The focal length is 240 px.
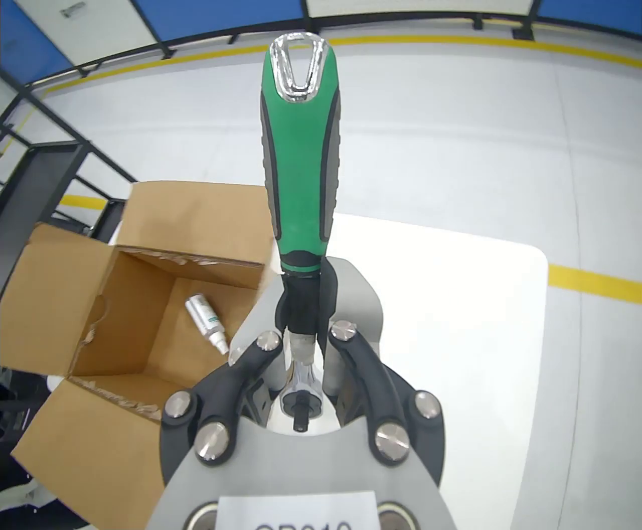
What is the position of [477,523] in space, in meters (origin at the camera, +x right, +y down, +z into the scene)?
(0.234, 0.365, 0.312)

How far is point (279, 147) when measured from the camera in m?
0.082

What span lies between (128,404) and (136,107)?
2.604 metres

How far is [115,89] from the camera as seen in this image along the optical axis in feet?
7.179

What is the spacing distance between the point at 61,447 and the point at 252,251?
0.350 meters

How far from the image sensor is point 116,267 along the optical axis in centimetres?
40.8

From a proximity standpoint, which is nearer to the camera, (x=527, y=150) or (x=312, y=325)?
(x=312, y=325)

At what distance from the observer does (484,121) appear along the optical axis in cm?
128.1

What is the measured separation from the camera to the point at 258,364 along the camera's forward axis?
0.077 metres

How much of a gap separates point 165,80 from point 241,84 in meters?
0.835

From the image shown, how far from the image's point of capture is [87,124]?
2068mm

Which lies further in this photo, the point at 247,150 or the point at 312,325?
the point at 247,150

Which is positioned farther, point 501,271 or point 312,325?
point 501,271

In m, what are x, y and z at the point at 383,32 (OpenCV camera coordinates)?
(0.531, -1.757, 1.693)

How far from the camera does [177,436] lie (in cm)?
6.1

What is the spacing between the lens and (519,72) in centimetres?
134.6

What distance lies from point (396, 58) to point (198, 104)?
1.490 metres

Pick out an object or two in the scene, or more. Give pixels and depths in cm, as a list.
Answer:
- green-handled ratchet wrench (301, 150): 8.2 cm
